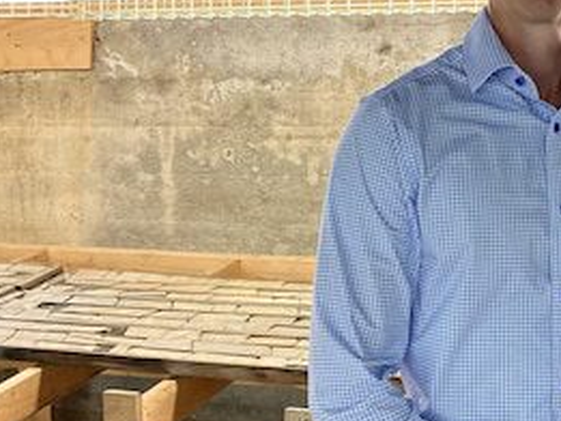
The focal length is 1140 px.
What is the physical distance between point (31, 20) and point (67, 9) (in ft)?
0.77

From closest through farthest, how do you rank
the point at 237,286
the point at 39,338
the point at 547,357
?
the point at 547,357
the point at 39,338
the point at 237,286

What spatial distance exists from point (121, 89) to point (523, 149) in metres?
2.74

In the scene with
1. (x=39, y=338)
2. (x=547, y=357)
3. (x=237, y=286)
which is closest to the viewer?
(x=547, y=357)

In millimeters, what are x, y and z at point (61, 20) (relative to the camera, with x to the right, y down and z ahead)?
(-725, -641, 3983)

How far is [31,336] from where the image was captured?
9.72ft

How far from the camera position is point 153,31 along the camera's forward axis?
12.7ft

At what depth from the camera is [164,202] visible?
3927 mm

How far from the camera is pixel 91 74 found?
13.1ft

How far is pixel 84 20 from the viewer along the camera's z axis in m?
3.94

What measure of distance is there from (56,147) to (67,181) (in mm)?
124

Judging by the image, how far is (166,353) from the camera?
276 cm

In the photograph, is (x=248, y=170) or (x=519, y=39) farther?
(x=248, y=170)

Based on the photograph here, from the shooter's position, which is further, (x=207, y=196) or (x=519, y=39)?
(x=207, y=196)

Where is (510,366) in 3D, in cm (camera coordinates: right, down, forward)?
(27, 18, 131)

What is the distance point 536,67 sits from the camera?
4.62ft

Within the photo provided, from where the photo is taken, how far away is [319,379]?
135 cm

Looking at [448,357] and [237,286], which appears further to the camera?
[237,286]

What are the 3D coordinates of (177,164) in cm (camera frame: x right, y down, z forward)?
(-34, -15, 389)

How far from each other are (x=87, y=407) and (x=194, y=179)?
894 millimetres

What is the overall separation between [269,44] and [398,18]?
1.47 ft

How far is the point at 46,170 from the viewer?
13.5 ft

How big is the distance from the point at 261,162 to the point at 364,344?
2.44m
